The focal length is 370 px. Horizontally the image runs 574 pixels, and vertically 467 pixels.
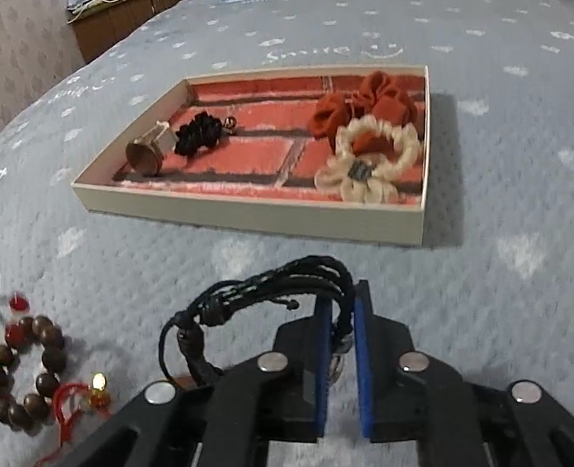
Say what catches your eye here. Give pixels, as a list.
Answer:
- black braided cord bracelet (256, 299)
- wooden bead bracelet (26, 376)

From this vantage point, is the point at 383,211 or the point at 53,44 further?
the point at 53,44

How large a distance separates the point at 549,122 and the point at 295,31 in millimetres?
567

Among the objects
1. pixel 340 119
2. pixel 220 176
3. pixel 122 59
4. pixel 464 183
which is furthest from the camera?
pixel 122 59

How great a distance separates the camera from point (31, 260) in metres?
0.31

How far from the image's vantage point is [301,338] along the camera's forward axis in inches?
3.49

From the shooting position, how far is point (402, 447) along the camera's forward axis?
0.15 meters

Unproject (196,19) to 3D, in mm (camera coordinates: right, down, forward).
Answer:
(-325, -696, 1047)

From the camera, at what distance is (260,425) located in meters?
0.06

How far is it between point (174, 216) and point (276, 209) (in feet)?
0.33

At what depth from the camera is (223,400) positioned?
0.07m

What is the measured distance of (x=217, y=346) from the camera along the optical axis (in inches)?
8.43

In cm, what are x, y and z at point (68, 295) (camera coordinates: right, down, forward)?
(-18.7, 5.6, 26.9)

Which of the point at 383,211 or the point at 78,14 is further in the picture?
the point at 78,14

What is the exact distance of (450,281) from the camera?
0.21 metres

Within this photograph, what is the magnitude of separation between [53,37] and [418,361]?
2.19 metres

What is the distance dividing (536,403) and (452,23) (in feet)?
2.51

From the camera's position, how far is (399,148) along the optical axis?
277mm
